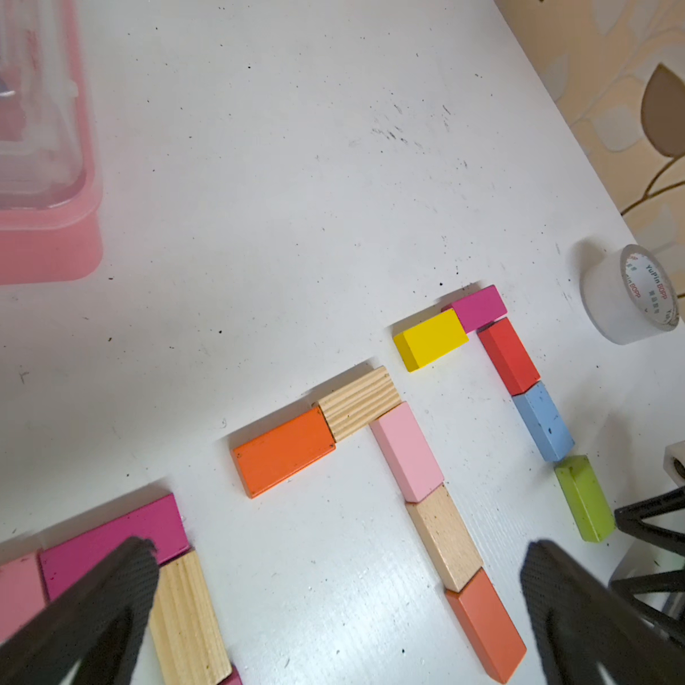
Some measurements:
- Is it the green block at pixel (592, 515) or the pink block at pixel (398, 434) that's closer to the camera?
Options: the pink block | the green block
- the pink block
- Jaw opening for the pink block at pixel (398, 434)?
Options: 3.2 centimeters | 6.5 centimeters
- 3.2 centimeters
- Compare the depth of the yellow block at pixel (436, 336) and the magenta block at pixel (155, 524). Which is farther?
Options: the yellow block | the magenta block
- the yellow block
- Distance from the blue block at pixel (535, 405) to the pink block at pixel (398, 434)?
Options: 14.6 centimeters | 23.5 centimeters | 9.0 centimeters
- 14.6 centimeters
